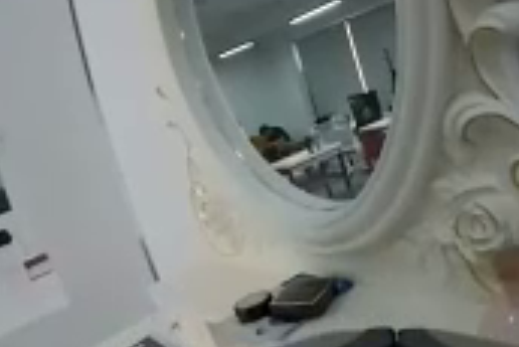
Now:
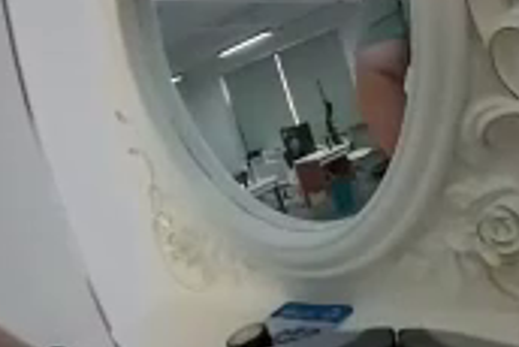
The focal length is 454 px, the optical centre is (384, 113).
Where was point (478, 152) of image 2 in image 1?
[459, 148]
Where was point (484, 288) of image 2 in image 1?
[466, 280]
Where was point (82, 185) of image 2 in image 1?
[135, 152]
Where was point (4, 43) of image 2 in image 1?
[66, 19]
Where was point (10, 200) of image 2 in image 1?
[71, 163]
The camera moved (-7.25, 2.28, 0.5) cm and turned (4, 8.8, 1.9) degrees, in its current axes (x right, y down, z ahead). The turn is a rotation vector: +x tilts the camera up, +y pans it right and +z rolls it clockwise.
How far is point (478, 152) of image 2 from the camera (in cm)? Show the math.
Match in image 1: (459, 148)
Lens distortion: small
Corrected for the turn = (459, 148) rotated by (-4, -8.8, -1.9) degrees = (391, 178)
Disparity in x = 391 - 478 = -87 px
Pixels from centre = 391 - 384 = 7 px
Depth = (focal length × move right - pixels from centre × move ahead) / disparity = (454 × (-7.25) - 7 × 0.5) / (-87) = (-3291.5 - 3.5) / (-87) = -3295 / (-87) = 37.9 cm
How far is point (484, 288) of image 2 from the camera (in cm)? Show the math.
Match in image 1: (466, 280)
Lens distortion: too large to triangulate
Depth ≈ 41.2 cm
